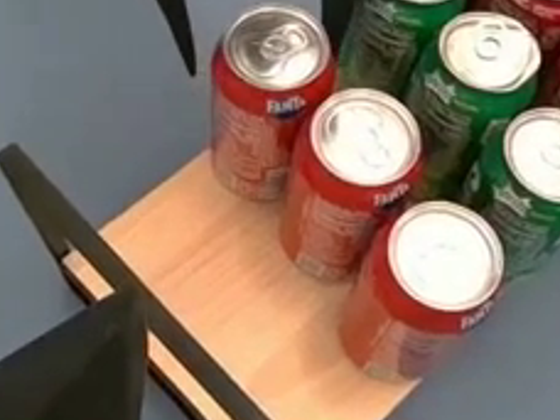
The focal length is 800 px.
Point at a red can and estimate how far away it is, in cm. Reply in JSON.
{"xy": [273, 67], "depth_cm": 42.0}
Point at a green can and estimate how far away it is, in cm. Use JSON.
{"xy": [541, 170], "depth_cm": 39.1}
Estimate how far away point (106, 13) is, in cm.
60.1
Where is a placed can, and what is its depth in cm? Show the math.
Pixel: (475, 79)
Edges: (419, 69), (486, 127)
Apparent size = √((486 − 419)² + (127 − 69)²) = 89 px
True size ≈ 4.7 cm
Distance = focal length × true size / apparent size = 800 × 4.7 / 89 = 42.2 cm
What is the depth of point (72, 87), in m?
0.57
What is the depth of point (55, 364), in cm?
8.1
